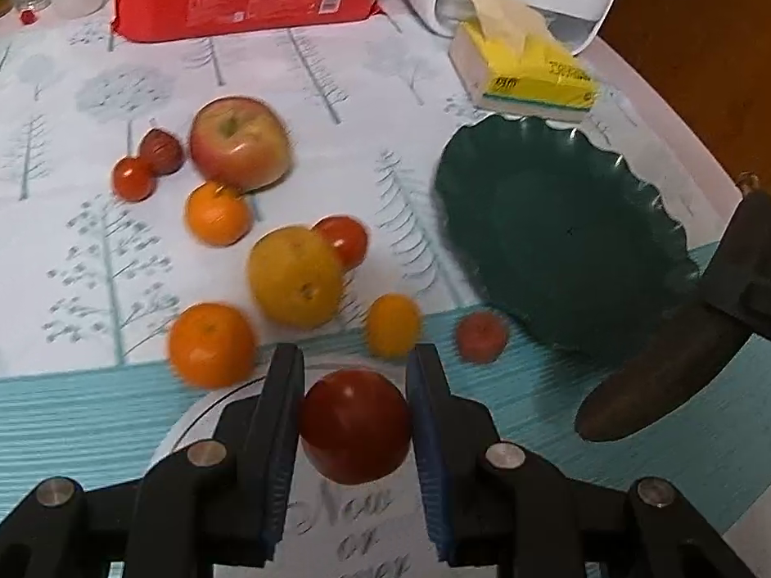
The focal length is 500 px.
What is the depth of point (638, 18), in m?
1.761
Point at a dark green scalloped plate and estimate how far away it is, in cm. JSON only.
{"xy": [561, 242], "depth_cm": 36.5}
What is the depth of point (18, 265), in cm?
26.9
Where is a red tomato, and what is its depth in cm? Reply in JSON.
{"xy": [356, 435], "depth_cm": 10.4}
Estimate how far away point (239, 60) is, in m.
0.445
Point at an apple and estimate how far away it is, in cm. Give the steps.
Location: (238, 142)
Edge pixels: (191, 158), (287, 131)
Apparent size = √((287 - 191)² + (158 - 131)²) = 100 px
Real size ≈ 6.4 cm
Distance = focal length · real size / apparent size = 500 · 6.4 / 100 = 32.0 cm
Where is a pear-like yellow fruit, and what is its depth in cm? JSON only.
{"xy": [296, 275], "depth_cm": 25.7}
